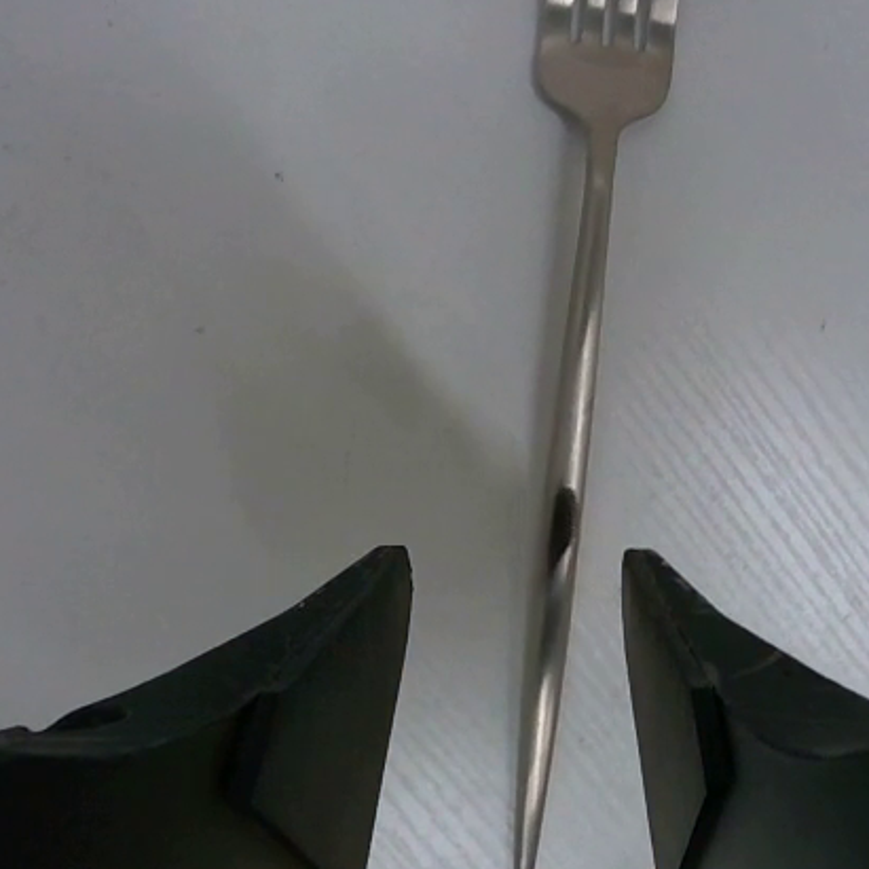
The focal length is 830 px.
| the silver fork lateral displacement from the fingertips | 1.6 cm right |
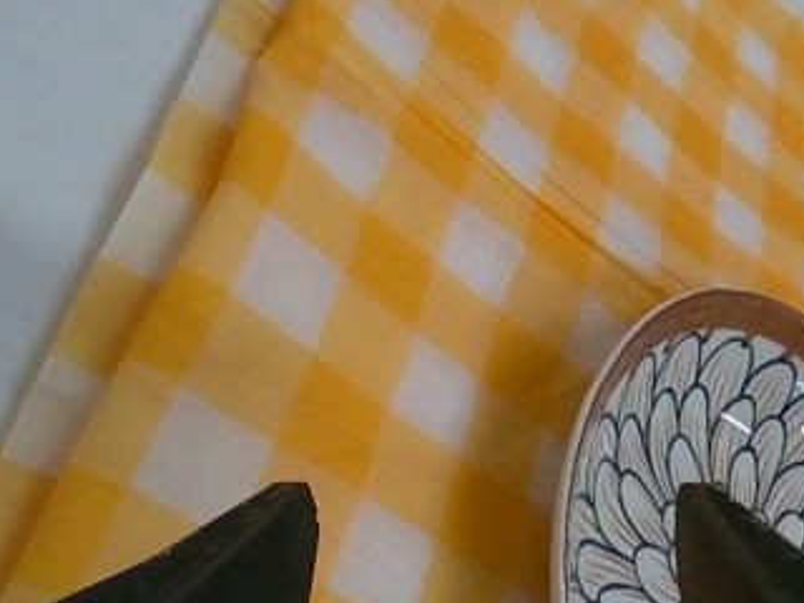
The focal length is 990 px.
| the plate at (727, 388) lateral displacement from the fingertips | 6.8 cm right |
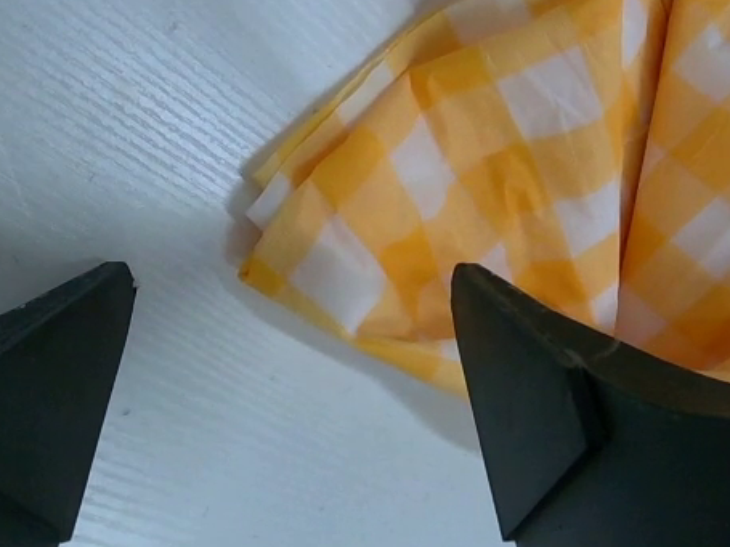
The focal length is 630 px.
| the cloth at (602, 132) lateral displacement from the fingertips | 9.6 cm right |
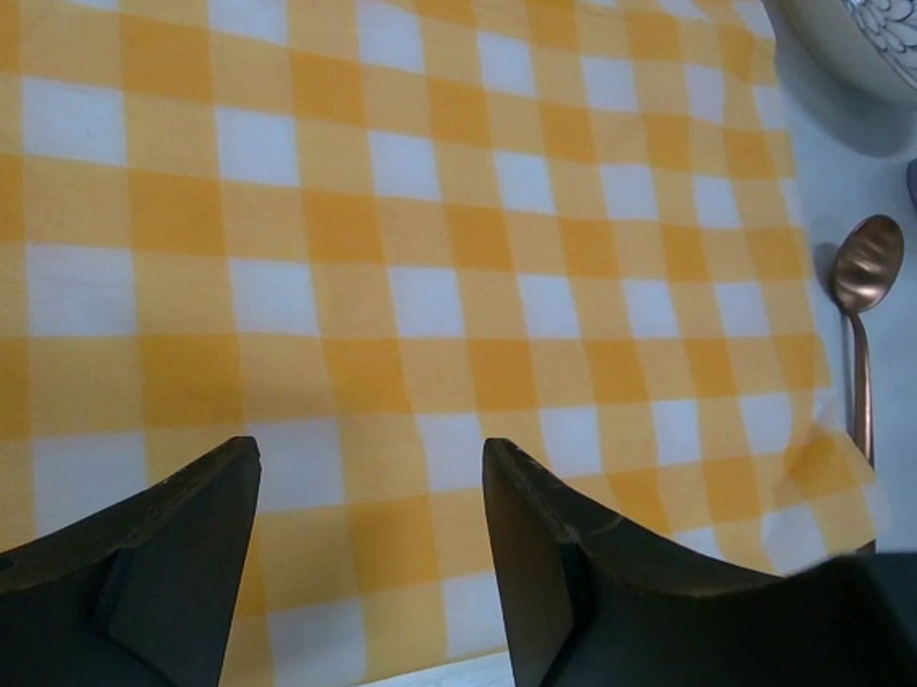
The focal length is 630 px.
| the cloth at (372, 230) lateral displacement from the fingertips | 0.4 cm left |
